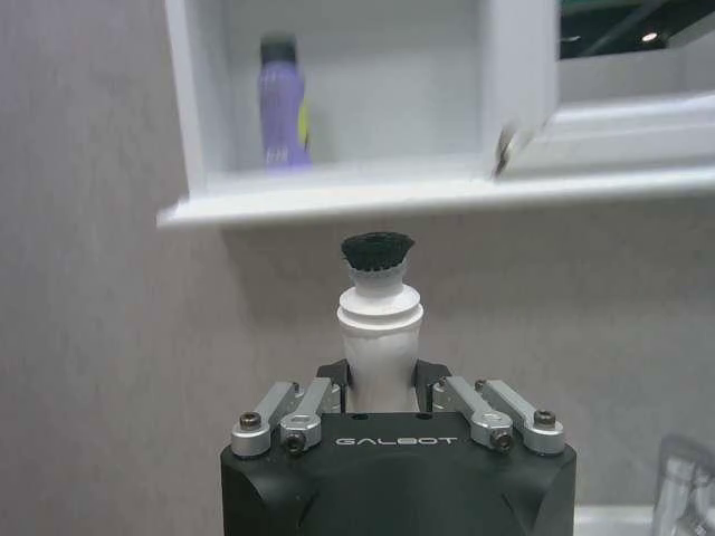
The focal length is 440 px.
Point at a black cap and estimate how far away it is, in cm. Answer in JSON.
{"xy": [276, 45], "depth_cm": 37.8}
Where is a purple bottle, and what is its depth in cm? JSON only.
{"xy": [282, 84], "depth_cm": 37.9}
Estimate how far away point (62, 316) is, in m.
0.534
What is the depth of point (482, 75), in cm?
41.9
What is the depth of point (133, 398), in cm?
54.4
